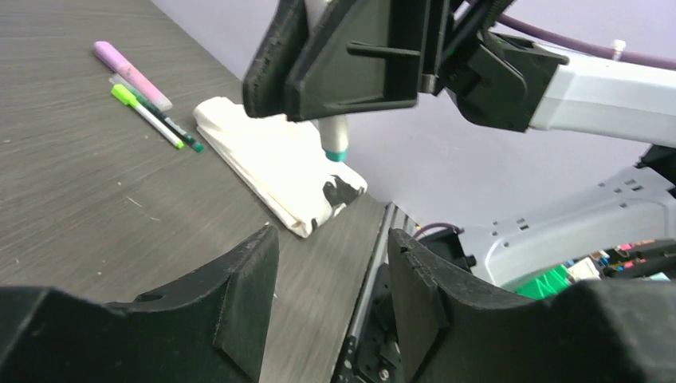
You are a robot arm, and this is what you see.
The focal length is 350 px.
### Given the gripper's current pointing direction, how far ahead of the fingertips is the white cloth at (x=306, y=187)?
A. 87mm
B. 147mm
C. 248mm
C.

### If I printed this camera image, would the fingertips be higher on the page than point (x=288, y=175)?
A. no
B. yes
A.

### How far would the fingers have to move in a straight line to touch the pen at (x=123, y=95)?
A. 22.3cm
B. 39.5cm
B.

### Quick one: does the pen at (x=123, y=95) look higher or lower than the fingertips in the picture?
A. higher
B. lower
A.

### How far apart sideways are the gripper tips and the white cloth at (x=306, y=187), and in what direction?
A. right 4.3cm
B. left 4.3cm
B.

